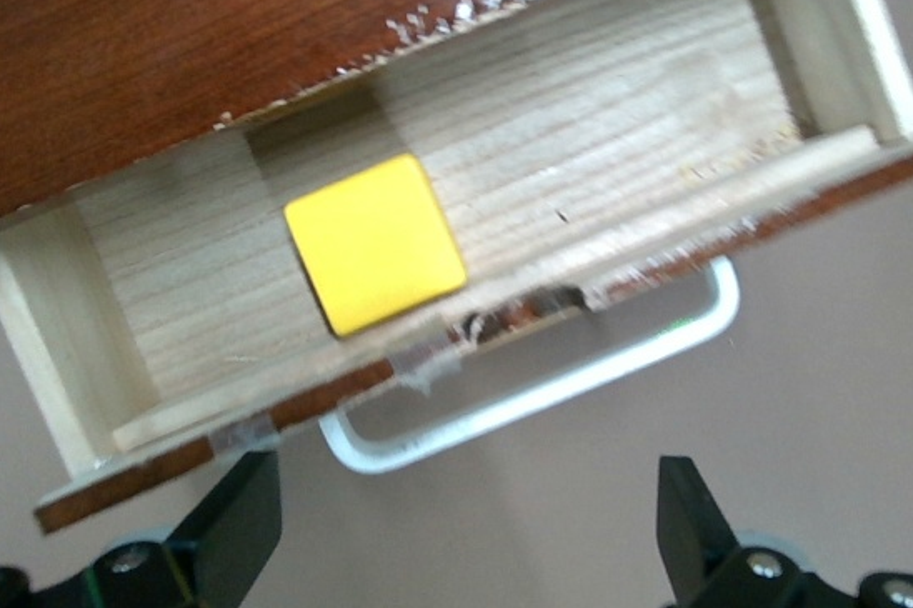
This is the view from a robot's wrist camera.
If you rotated this photo by 180 degrees, would the handle be the lower of the two, compared with the block at 375,245? Answer: No.
Sweeping a vertical line from the image's left edge toward its right, would it reach the block at 375,245 before the handle? Answer: Yes.
Which way should a wrist camera swing, right or left, to re-center its view from the handle to the block at 375,245? Answer: Left.
